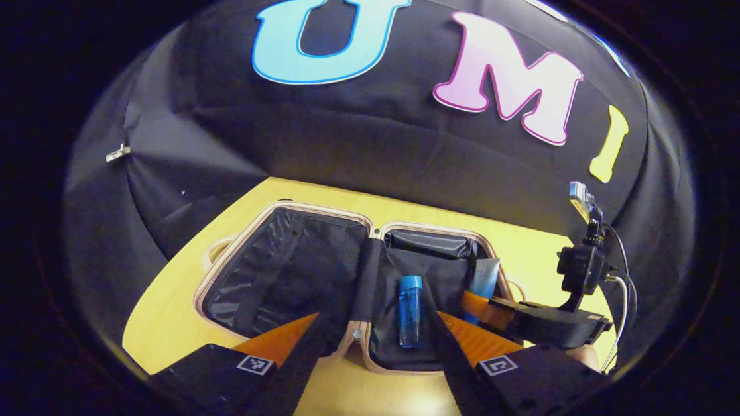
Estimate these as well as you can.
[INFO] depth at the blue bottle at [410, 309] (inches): 11.1
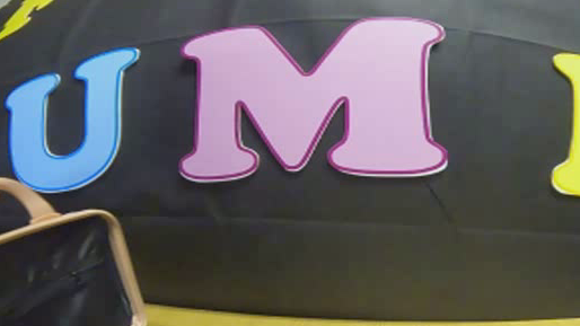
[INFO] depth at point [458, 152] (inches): 16.3
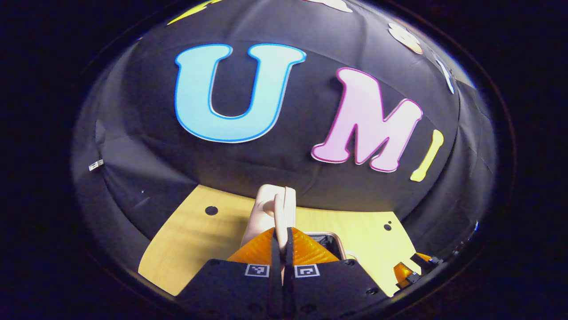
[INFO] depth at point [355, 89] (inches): 11.1
